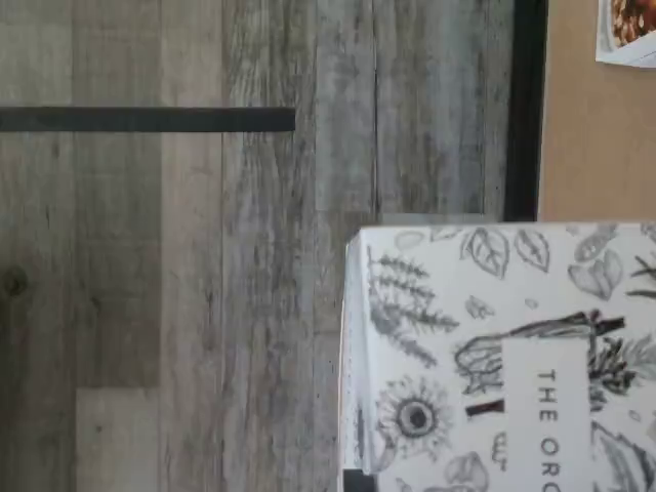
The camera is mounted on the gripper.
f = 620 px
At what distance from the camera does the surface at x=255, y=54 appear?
47.8 cm

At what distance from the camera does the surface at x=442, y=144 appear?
49.0 cm

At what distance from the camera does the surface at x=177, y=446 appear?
48.8 cm

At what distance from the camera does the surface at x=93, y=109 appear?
47.3 cm

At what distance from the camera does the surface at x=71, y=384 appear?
48.1 cm

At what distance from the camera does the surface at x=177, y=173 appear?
47.9 cm

